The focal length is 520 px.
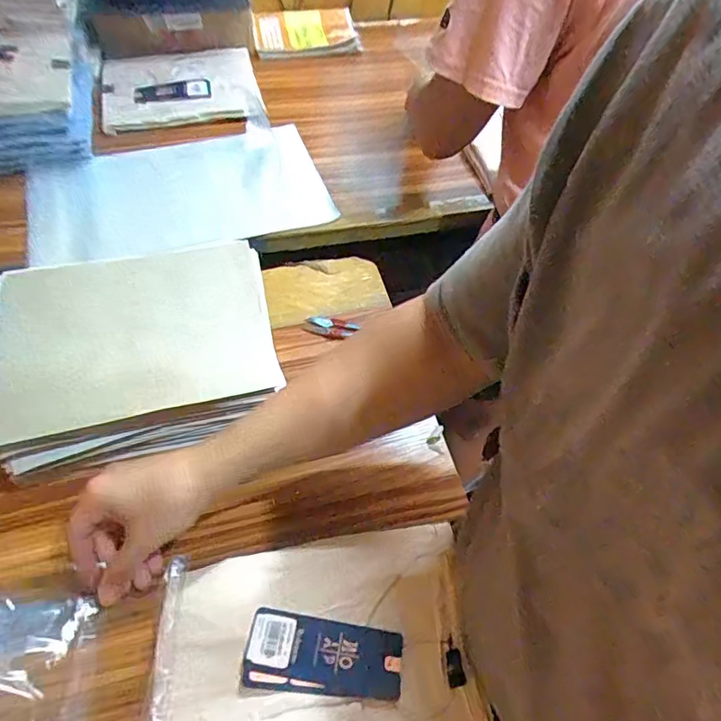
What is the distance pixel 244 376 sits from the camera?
0.50 m

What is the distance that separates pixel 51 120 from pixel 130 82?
8.40 inches

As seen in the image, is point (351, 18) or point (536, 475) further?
point (351, 18)

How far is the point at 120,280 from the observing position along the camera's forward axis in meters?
0.54

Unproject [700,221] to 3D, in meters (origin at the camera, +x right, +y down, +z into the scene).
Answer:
(0.124, -0.050, 0.189)

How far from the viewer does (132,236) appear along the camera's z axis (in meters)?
0.72

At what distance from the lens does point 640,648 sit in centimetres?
24.1

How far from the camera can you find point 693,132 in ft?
0.65

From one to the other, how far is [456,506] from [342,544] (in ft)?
0.42

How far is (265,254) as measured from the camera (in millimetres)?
739

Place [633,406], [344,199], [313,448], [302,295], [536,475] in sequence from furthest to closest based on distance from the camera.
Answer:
[344,199] > [302,295] > [313,448] > [536,475] > [633,406]

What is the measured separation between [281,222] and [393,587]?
539mm

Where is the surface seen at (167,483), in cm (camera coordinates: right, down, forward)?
(-15.4, 9.8, 41.3)

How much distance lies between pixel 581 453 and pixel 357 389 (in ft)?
0.69

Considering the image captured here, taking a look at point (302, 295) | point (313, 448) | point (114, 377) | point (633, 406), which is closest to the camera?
point (633, 406)

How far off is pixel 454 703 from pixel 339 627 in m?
0.10

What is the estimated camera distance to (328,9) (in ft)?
3.36

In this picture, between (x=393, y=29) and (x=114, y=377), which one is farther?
(x=393, y=29)

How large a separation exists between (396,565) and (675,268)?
34.1 centimetres

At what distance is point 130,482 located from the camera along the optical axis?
41.2 cm

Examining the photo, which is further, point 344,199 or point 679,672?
point 344,199

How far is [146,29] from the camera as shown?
837 mm

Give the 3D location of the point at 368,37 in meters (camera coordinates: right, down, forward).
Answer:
(0.016, -0.646, 1.038)
